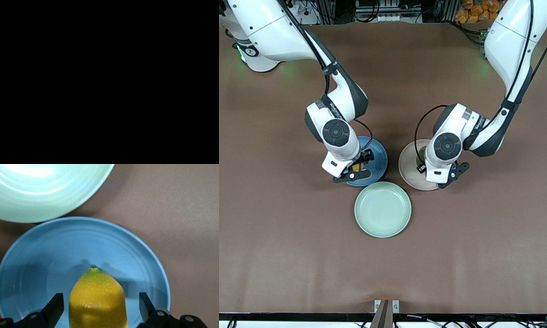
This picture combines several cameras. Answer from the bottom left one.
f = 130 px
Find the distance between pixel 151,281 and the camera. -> 15 centimetres.
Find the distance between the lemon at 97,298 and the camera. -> 11 centimetres.
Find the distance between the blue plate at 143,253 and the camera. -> 14 centimetres.
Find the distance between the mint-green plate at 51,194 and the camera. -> 14 centimetres.
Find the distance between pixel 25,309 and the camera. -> 16 centimetres.
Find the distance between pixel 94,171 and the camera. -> 12 centimetres.
